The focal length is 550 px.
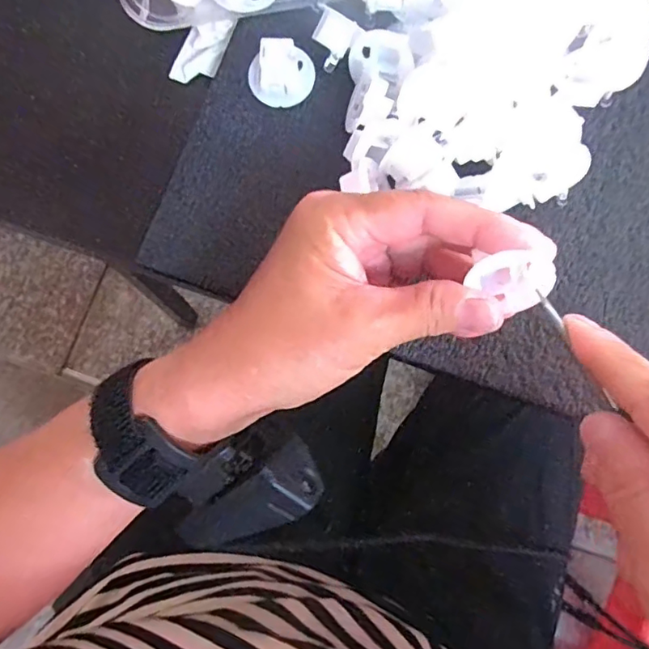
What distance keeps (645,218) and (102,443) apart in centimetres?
27.2

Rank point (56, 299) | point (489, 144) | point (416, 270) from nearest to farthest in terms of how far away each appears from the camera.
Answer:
point (416, 270), point (489, 144), point (56, 299)

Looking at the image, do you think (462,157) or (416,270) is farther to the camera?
(462,157)

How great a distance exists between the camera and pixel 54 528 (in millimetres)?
229

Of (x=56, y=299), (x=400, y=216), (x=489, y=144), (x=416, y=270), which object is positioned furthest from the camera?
(x=56, y=299)

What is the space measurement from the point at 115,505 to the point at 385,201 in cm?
16.9

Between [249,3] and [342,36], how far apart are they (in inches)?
2.12

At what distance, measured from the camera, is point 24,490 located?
0.735ft

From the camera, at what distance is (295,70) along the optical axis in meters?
0.27

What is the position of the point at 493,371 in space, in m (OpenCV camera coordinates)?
(0.079, 0.022, 0.259)

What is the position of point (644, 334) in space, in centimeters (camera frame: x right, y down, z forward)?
(15.1, 0.5, 26.0)

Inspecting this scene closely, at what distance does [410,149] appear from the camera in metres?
0.26

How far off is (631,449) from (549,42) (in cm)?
21.0

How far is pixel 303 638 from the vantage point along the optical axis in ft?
1.00

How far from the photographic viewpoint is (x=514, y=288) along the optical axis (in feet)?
0.71

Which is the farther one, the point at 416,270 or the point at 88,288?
the point at 88,288

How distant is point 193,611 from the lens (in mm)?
303

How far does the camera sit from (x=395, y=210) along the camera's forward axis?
0.654ft

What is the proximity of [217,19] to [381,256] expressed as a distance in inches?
6.58

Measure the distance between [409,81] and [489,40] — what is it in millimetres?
48

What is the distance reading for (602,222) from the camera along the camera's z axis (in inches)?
10.73

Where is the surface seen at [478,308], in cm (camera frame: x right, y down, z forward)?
(5.8, -0.6, 20.8)
